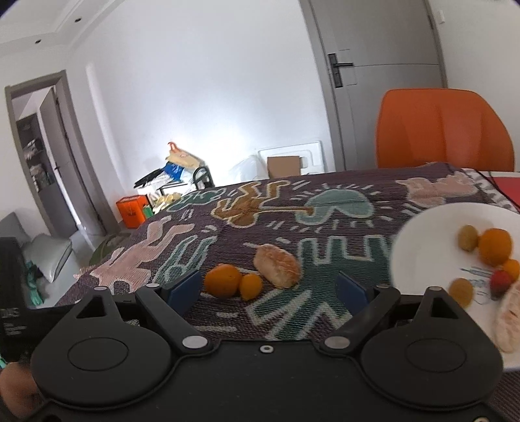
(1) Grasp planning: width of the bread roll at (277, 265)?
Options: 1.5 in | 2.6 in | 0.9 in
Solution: 1.5 in
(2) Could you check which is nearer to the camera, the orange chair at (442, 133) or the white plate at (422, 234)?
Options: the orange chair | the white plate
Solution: the white plate
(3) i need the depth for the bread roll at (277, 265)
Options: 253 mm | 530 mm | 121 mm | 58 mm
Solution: 253 mm
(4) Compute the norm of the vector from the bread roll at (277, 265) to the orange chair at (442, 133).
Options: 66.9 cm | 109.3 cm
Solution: 66.9 cm
